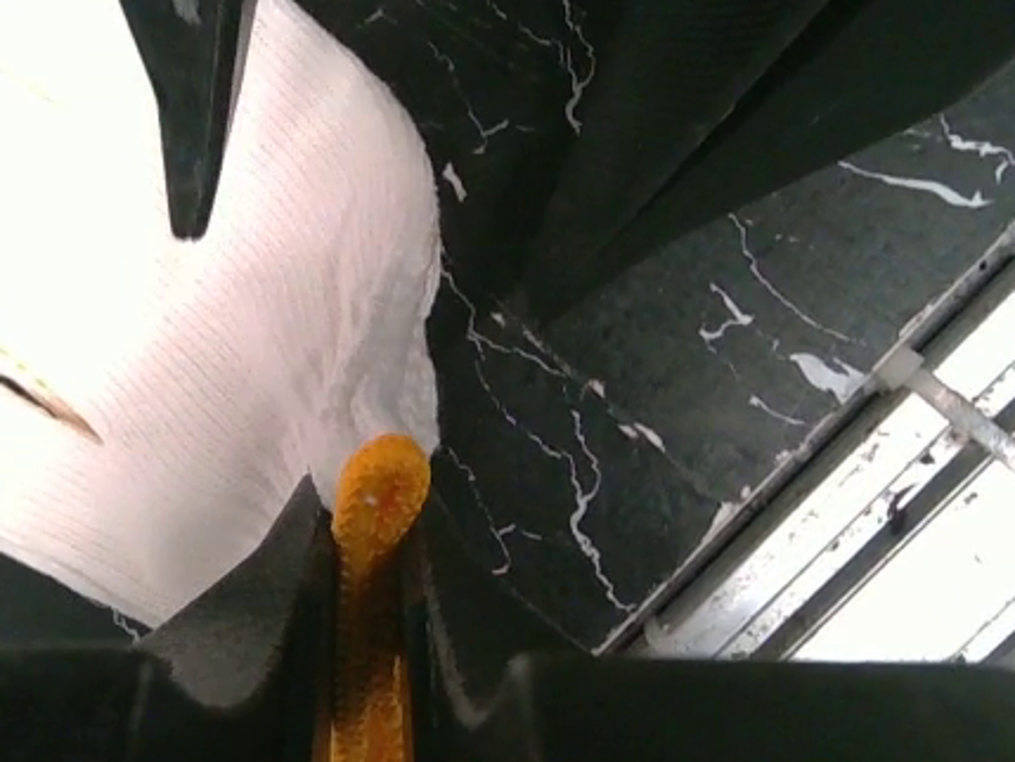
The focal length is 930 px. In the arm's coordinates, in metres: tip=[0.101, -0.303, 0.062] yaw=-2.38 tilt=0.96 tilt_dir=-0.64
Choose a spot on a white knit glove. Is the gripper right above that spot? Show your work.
White knit glove: pixel (221, 367)
Where the gripper would land: (434, 488)
Gap right in the picture ≈ -0.044 m
Gap up in the picture ≈ 0.027 m
Picture right, in the arm's axes = (cos(yaw), sin(yaw)) = (cos(-2.38), sin(-2.38)) = (-0.724, -0.690)
Picture up, in the arm's axes = (-sin(yaw), cos(yaw)) = (0.690, -0.724)
Move = gap right × picture right + gap up × picture up = -0.044 × (-0.724, -0.690) + 0.027 × (0.690, -0.724) = (0.050, 0.011) m
New position = tip + move = (0.101, -0.303) + (0.050, 0.011) = (0.151, -0.292) m
Distance to move = √(0.050² + 0.011²) = 0.051 m
Lined up (within 0.02 m)? 0.051 ≥ 0.02, so no
